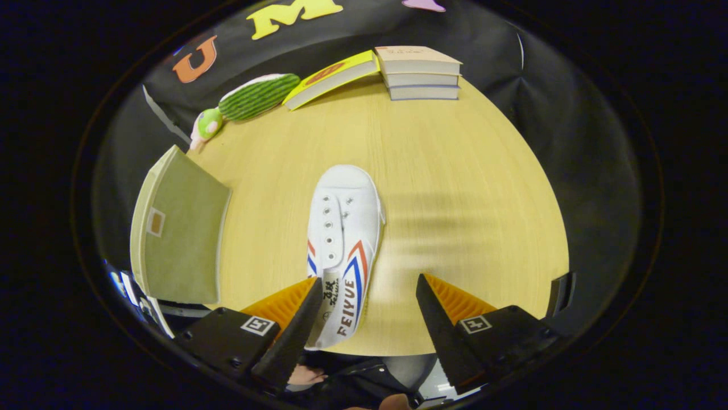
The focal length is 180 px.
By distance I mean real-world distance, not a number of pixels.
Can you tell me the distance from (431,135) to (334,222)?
25.0cm

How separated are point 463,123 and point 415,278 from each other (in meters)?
0.34

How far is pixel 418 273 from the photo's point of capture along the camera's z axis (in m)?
0.20

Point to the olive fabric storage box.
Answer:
(179, 239)

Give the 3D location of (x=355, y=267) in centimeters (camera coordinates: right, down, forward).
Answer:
(-1.4, 7.2, 18.0)

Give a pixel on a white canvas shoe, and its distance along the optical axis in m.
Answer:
(343,250), 0.189 m

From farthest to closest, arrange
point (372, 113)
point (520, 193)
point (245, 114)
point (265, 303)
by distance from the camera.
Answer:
point (245, 114) > point (372, 113) > point (520, 193) > point (265, 303)

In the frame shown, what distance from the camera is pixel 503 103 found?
0.56 meters

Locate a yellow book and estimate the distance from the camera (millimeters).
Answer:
(332, 76), 315 millimeters

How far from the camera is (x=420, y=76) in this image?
283 millimetres

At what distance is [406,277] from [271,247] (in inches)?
7.81

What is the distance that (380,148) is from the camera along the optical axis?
0.30m

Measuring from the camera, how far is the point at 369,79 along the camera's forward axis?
455 millimetres

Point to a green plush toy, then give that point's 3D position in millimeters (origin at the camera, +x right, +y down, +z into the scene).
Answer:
[251,97], at (-344, -365, 349)

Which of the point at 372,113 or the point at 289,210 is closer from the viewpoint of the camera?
the point at 289,210

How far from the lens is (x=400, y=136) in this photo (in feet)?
1.00

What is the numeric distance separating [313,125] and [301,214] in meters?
0.24

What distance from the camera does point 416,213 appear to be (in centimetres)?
23.8

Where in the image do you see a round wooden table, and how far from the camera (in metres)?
[455, 170], 0.260 metres

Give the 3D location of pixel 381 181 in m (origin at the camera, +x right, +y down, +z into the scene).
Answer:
(0.018, -0.043, 0.267)

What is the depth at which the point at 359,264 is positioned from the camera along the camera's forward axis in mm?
182

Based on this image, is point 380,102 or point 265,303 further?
point 380,102
